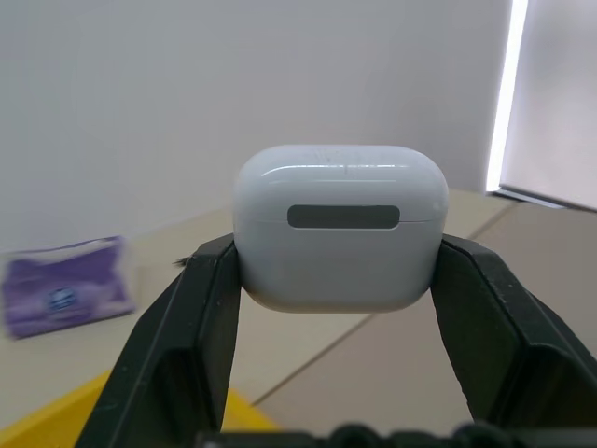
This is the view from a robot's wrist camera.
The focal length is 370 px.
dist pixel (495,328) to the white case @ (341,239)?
They're about 3.5cm apart.

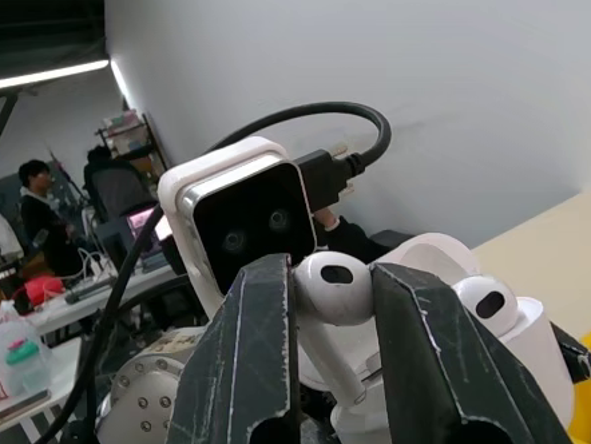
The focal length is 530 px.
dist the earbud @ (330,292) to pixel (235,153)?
They're about 8.8cm apart.

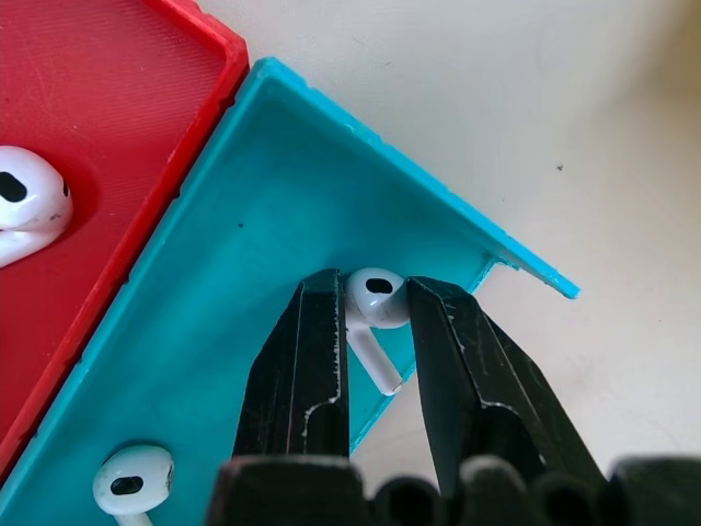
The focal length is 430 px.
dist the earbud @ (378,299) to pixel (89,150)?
They're about 6.4cm apart.

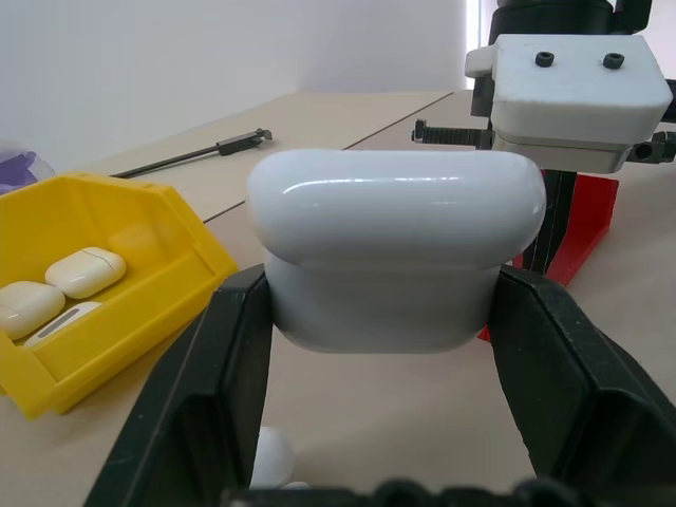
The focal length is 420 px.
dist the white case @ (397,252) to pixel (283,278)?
They're about 2.6cm apart.

